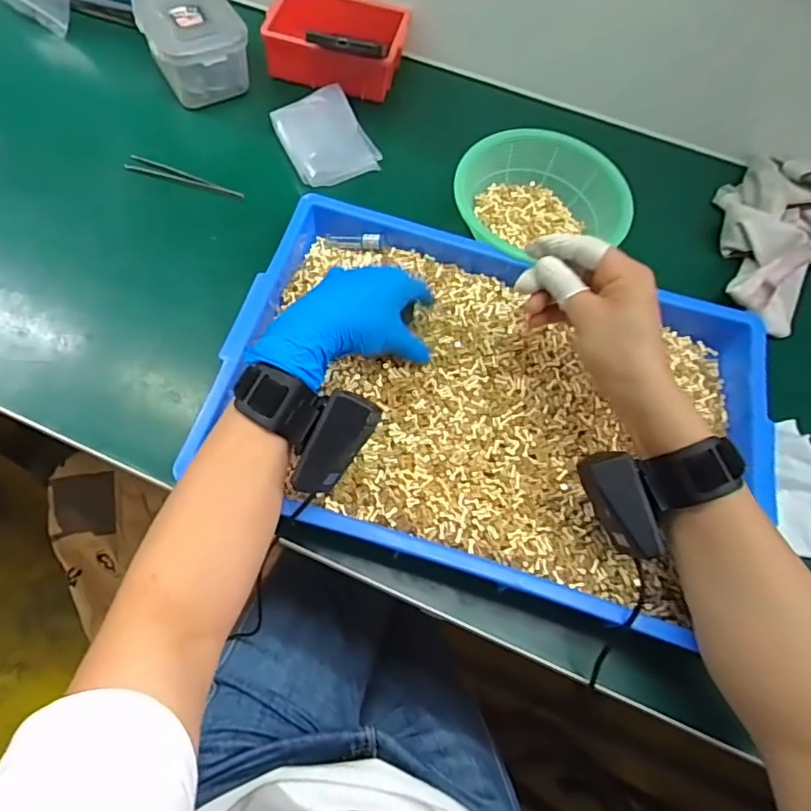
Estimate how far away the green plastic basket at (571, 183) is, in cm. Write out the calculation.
Edges: (453, 193), (631, 193)
Physical size across the line of sight ~ 17.6 cm
Size in the image = 631 - 453 = 178 px
Focal length ~ 540 px
Depth = focal length * physical size / size in the image = 540 * 17.6 / 178 = 53.4 cm
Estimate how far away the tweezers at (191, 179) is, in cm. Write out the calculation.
Edges: (124, 164), (244, 196)
Physical size across the line of sight ~ 12.8 cm
Size in the image = sqrt((244 - 124)**2 + (196 - 164)**2) = 124 px
Depth = focal length * physical size / size in the image = 540 * 12.8 / 124 = 55.7 cm
